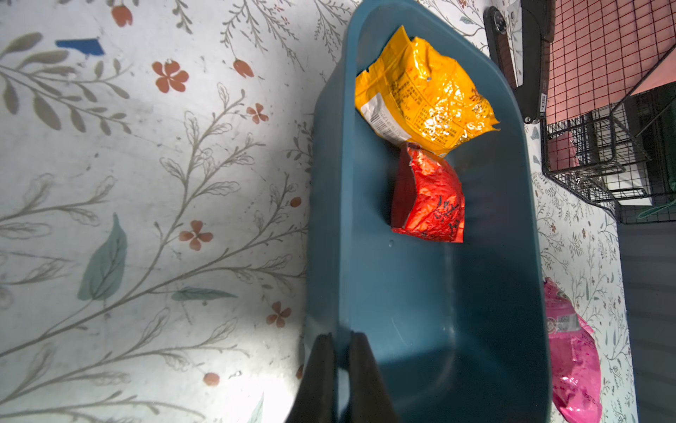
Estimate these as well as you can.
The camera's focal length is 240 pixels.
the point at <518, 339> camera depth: 160 mm
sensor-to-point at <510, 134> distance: 179 mm
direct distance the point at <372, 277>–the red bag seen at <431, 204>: 62 mm
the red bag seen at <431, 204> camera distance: 161 mm
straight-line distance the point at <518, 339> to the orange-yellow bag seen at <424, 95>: 166 mm
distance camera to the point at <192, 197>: 122 mm
